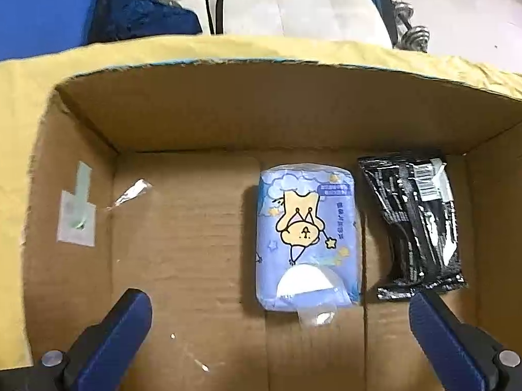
Input: Reading this photo right to left, which comes first, the black packet at [412, 189] or the pale blue packet at [306, 209]?
(a) the black packet (b) the pale blue packet
Output: (a) the black packet
Input: Cutting a strip off one side of this photo to lose the pale blue packet at [306, 209] but keep the black packet at [412, 189], which side should I cut, right or left?
(a) left (b) right
Output: (a) left
